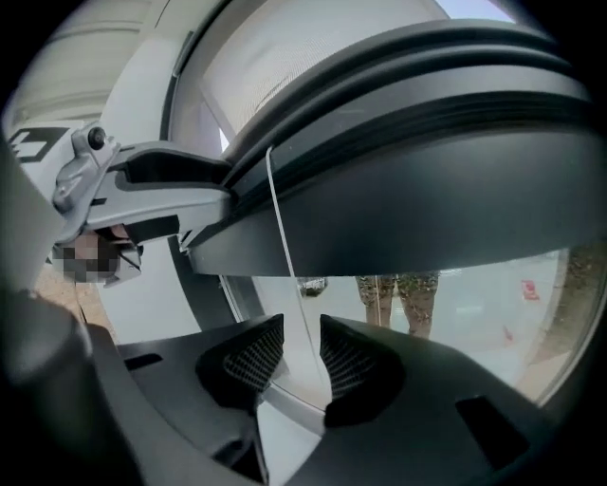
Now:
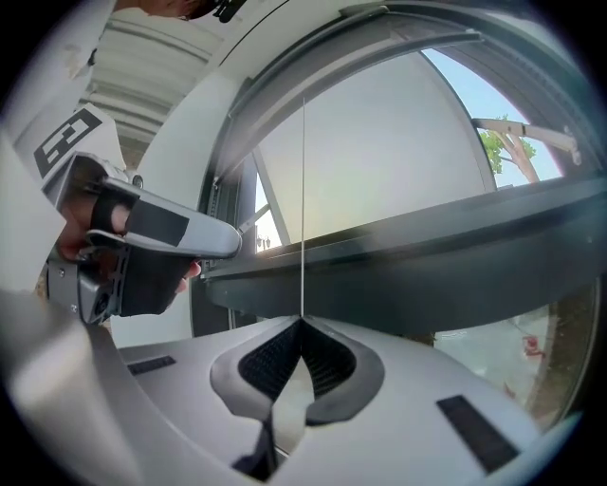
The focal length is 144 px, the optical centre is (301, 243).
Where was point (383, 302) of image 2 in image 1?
[376, 223]
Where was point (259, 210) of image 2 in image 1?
hidden
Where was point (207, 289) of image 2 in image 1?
[190, 261]
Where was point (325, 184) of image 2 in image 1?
hidden
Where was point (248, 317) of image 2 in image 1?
[242, 278]
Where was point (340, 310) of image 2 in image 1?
[315, 247]
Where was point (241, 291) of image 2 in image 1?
[214, 252]
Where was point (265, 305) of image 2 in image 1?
[236, 260]
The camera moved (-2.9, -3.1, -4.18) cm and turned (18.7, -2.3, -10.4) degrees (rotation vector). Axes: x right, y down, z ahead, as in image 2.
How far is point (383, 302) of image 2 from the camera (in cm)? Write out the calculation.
In image 1: (376, 223)
Lens distortion: too large to triangulate
Depth by eye ≈ 11.1 cm
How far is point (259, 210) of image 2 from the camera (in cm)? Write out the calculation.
In image 1: hidden, so can't triangulate
Depth by eye ≈ 59.1 cm
